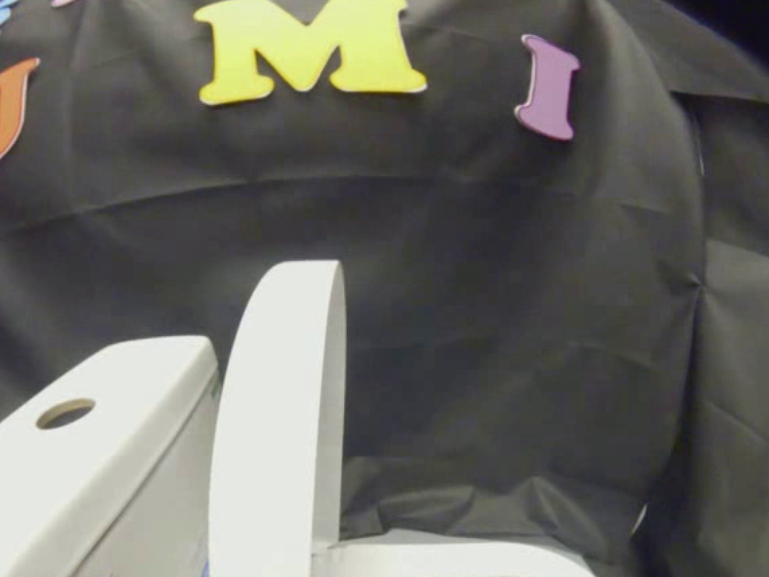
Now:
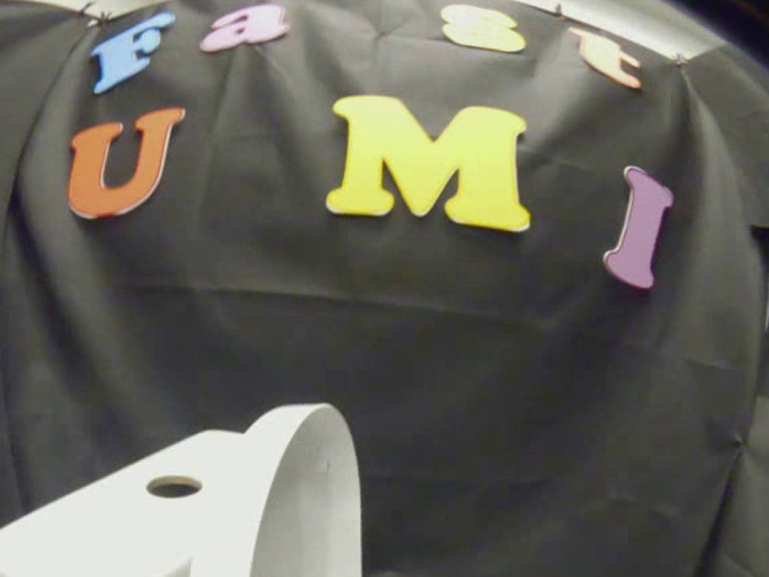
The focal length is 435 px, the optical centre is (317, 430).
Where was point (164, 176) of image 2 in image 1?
[27, 119]
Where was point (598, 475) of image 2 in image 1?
[553, 328]
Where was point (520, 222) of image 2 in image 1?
[416, 84]
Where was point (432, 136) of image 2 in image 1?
[305, 21]
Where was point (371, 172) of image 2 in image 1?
[244, 62]
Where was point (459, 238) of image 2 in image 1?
[351, 107]
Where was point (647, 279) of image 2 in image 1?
[565, 130]
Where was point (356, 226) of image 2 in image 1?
[238, 113]
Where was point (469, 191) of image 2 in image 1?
[355, 62]
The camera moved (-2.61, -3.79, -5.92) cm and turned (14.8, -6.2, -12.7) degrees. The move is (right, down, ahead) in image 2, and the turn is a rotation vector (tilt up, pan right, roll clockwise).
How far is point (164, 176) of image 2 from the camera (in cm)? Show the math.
Same point in image 1: (27, 119)
Lens distortion: too large to triangulate
Depth by eye ~ 81.8 cm
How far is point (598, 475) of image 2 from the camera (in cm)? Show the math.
Same point in image 1: (553, 328)
Lens distortion: too large to triangulate
Depth by eye ~ 88.3 cm
